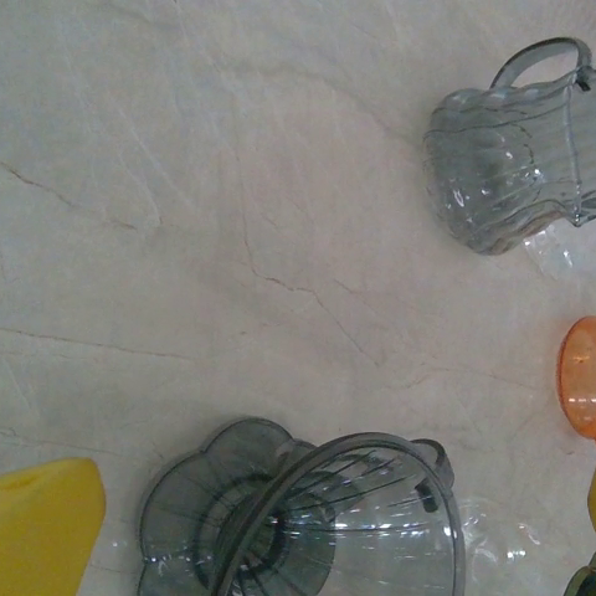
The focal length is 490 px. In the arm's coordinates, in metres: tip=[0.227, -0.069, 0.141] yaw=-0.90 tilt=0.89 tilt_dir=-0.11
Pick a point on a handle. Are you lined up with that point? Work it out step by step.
Handle: pixel (549, 49)
Where the gripper would land if it went straight down: (128, 424)
Offset right in the image ≈ 0.225 m
Offset up in the image ≈ 0.221 m
Image right, in the arm's axes = (cos(yaw), sin(yaw)) = (cos(-0.90), sin(-0.90)) = (0.622, -0.783)
Image up, in the arm's axes = (-sin(yaw), cos(yaw)) = (0.783, 0.622)
Move = offset right × image right + offset up × image up = 0.225 × (0.622, -0.783) + 0.221 × (0.783, 0.622) = (0.313, -0.039) m
Goal = tip + move = (0.227, -0.069) + (0.313, -0.039) = (0.540, -0.108) m
Length of the move = √(0.313² + (-0.039)²) = 0.315 m
Lined up (within 0.02 m)? 0.315 ≥ 0.02, so no
